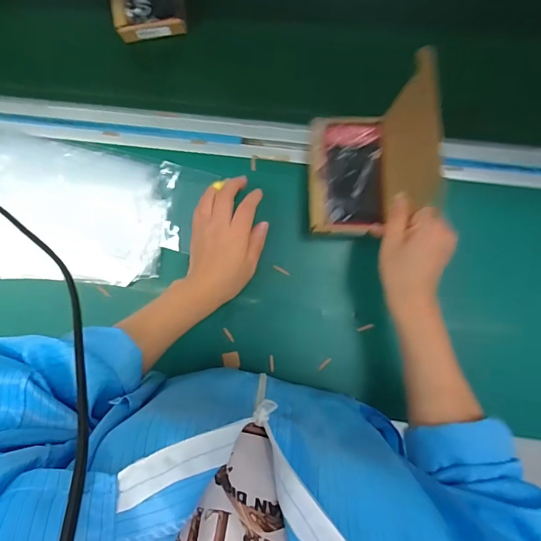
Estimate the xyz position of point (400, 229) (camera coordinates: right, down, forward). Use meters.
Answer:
(0.122, -0.039, 0.392)

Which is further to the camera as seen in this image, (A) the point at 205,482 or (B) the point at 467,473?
(B) the point at 467,473

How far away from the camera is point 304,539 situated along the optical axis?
185mm

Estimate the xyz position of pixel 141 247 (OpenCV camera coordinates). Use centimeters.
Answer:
(-15.9, -2.9, 50.4)

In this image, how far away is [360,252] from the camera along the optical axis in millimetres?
504

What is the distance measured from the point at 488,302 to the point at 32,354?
878mm

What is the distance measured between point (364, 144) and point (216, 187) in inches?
6.78

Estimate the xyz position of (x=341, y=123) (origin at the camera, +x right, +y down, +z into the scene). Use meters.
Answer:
(0.081, -0.169, 0.482)

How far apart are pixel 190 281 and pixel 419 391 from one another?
0.25 metres

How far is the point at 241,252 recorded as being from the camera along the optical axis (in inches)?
17.16

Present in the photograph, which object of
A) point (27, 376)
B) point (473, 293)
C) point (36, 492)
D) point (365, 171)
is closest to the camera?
point (36, 492)

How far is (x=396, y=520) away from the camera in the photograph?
0.22 m

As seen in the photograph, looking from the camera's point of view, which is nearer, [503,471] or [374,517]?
[374,517]

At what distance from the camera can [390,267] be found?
0.39m

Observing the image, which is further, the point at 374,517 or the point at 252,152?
the point at 252,152

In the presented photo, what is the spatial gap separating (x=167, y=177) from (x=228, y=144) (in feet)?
0.28

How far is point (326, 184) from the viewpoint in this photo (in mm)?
452

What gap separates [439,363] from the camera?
370 mm

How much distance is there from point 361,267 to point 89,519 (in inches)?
15.82

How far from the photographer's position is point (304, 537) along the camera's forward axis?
0.19 meters

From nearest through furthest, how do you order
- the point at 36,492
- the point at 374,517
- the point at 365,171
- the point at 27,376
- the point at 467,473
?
the point at 36,492
the point at 374,517
the point at 27,376
the point at 467,473
the point at 365,171

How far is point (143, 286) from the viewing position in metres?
0.50

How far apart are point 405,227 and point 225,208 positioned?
0.18 metres
